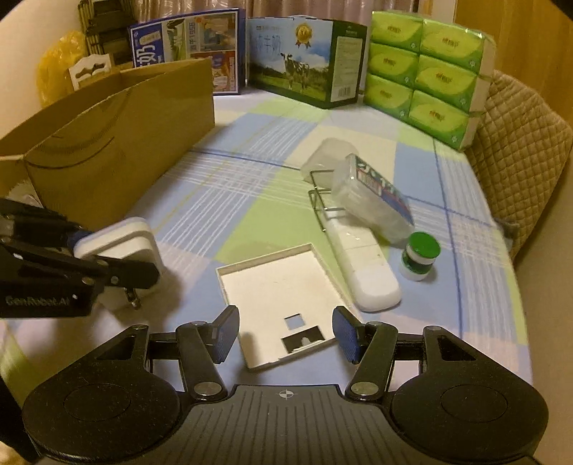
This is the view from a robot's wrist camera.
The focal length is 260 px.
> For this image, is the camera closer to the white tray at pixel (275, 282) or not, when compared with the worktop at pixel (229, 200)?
yep
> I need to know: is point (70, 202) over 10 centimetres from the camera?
yep
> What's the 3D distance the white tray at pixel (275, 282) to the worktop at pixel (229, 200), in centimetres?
12.2 centimetres
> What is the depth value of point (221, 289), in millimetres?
207 millimetres
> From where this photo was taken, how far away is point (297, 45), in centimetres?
45.0 centimetres
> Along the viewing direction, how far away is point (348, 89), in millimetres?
513 millimetres
